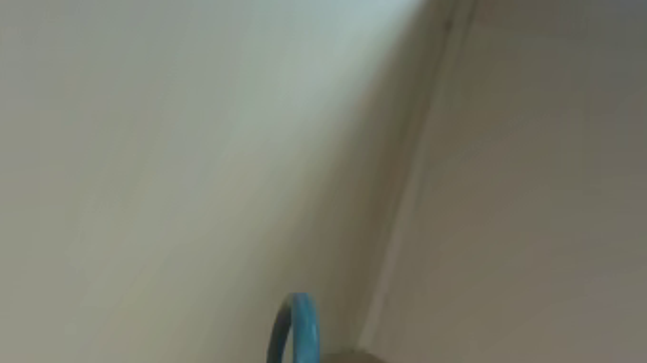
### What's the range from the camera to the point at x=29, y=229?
0.590 m

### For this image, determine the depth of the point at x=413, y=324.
1.163 m

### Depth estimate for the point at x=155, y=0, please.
0.616 m

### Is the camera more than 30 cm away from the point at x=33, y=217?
Yes

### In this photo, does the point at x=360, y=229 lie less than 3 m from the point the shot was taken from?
Yes

